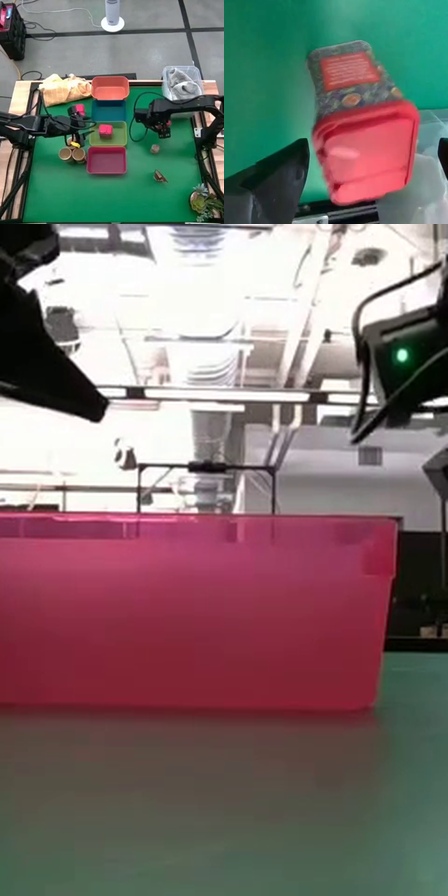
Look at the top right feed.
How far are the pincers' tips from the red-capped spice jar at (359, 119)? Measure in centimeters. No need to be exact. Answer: I estimate 4 centimeters.
